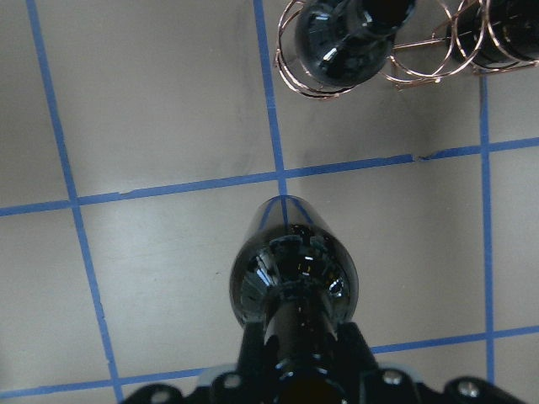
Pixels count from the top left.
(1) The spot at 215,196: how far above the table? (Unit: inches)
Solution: 0.0
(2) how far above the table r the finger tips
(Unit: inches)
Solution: 12.0
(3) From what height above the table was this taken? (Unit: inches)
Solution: 17.7
